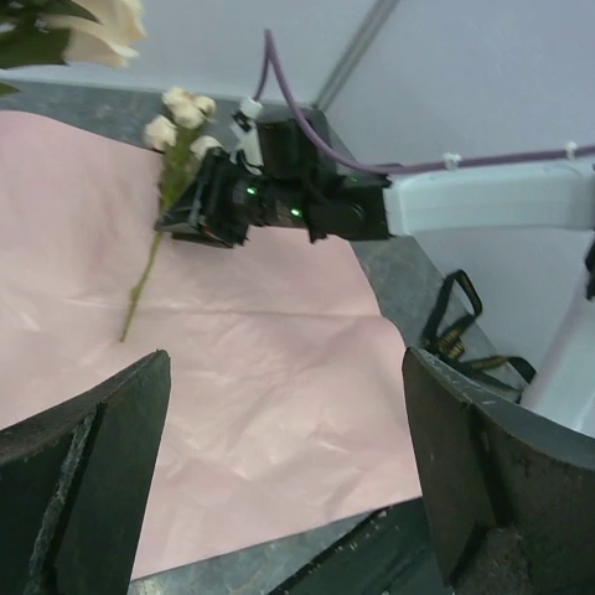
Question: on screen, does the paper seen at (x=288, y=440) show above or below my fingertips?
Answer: below

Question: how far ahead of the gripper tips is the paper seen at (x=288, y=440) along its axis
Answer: about 14.3 centimetres

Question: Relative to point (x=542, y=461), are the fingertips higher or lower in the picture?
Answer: higher

